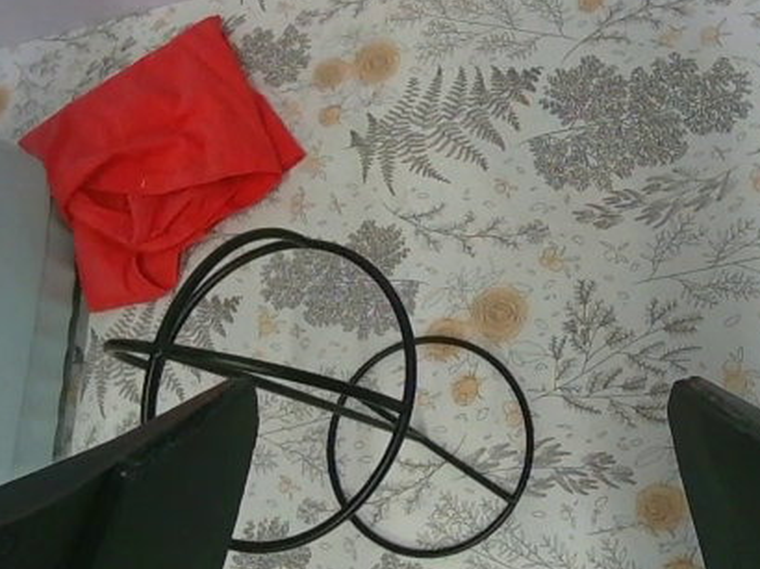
the red fabric - width - 7 in
